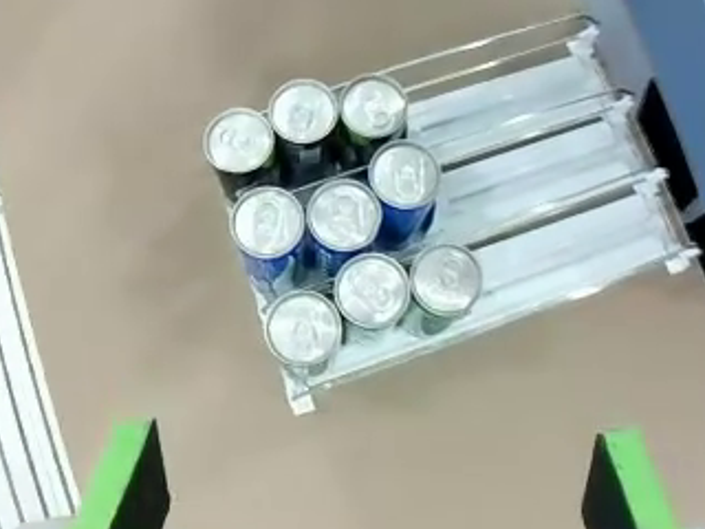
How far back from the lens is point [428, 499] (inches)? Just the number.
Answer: 25.3
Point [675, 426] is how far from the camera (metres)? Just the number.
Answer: 0.658
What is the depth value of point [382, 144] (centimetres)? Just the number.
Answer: 59.3
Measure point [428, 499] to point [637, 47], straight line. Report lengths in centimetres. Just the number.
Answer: 141.6
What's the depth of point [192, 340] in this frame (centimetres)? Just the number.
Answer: 66.8
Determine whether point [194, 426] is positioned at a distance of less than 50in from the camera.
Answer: Yep.
